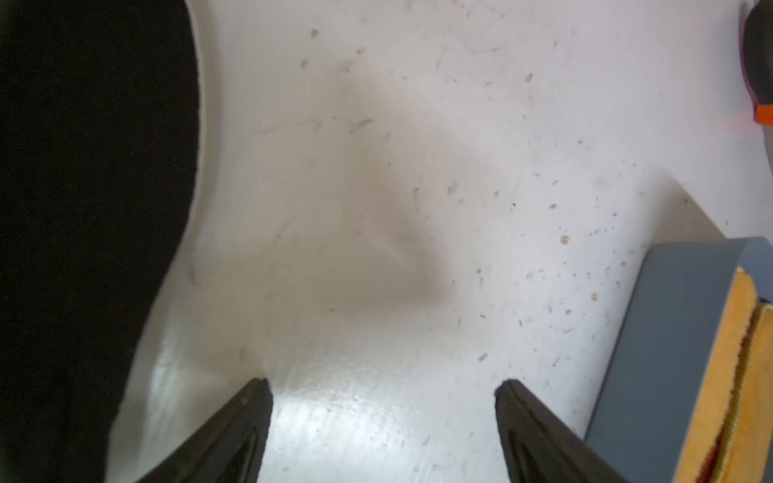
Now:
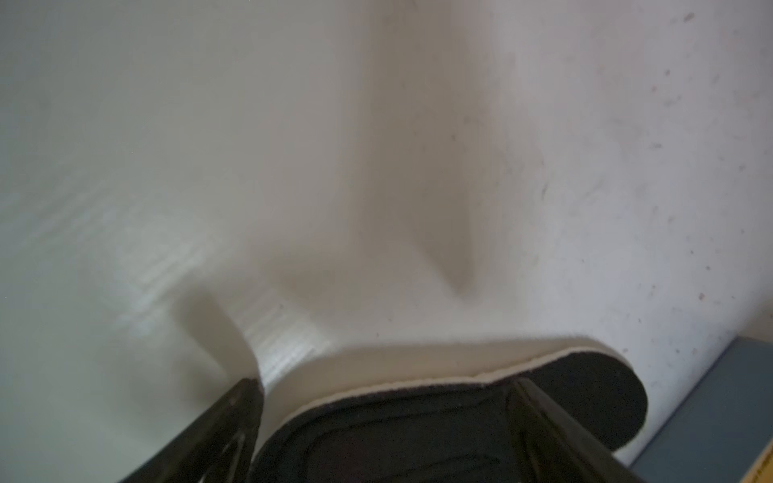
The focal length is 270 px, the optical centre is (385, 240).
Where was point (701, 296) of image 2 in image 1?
[562, 239]
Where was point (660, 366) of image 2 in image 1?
[551, 340]
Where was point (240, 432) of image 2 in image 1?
on the gripper
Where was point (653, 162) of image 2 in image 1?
[368, 144]
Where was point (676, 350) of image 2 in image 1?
[566, 311]
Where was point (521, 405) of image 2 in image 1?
on the gripper
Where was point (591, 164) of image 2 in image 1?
[253, 202]
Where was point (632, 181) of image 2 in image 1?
[345, 183]
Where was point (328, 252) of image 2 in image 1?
out of view
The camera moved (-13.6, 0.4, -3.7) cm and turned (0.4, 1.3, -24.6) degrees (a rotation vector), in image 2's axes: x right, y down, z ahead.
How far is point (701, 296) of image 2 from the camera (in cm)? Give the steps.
In image 1: (562, 239)
Lens distortion: small
Without the rotation = (562, 239) rotated by (-0.4, -1.3, 24.6) degrees = (538, 312)
Parallax in x = 538 − 701 = -163 px
Pixels from centre = 538 − 385 = 153 px
Depth = (focal length × move right − pixels from centre × move ahead) / parallax = (270 × (-13.6) − 153 × (-3.7)) / (-163) = (-3672 − (-566.1)) / (-163) = -3105.9 / (-163) = 19.1 cm
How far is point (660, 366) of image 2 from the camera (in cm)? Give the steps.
In image 1: (551, 340)
Lens distortion: small
Without the rotation = (551, 340) rotated by (-0.4, -1.3, 24.6) degrees = (487, 399)
Parallax in x = 487 − 660 = -173 px
Pixels from centre = 487 − 385 = 102 px
Depth = (focal length × move right − pixels from centre × move ahead) / parallax = (270 × (-13.6) − 102 × (-3.7)) / (-173) = (-3672 − (-377.4)) / (-173) = -3294.6 / (-173) = 19.0 cm
